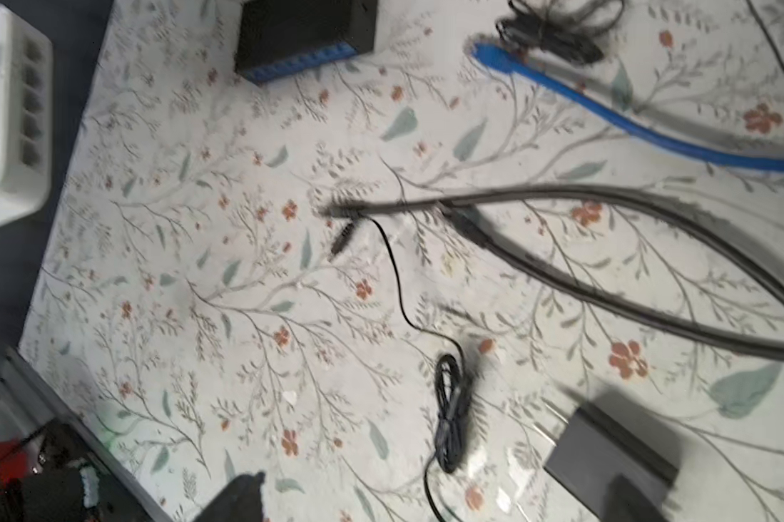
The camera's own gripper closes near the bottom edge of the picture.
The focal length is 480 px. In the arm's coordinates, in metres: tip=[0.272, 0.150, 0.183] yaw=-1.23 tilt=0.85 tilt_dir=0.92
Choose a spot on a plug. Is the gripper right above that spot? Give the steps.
Plug: at (339, 210)
Going straight down, the gripper lands at: (617, 399)
Gap right in the image ≈ -0.182 m
Gap up in the image ≈ 0.116 m
Image right, in the arm's axes = (cos(yaw), sin(yaw)) = (cos(-1.23), sin(-1.23)) = (0.334, -0.942)
Image up, in the arm's axes = (-sin(yaw), cos(yaw)) = (0.942, 0.334)
Move = gap right · image right + gap up · image up = -0.182 · (0.334, -0.942) + 0.116 · (0.942, 0.334) = (0.048, 0.210) m
New position = tip + move = (0.272, 0.150) + (0.048, 0.210) = (0.320, 0.360) m
Distance to move = √(0.048² + 0.210²) = 0.215 m
Lined up (within 0.02 m)? 0.215 ≥ 0.02, so no
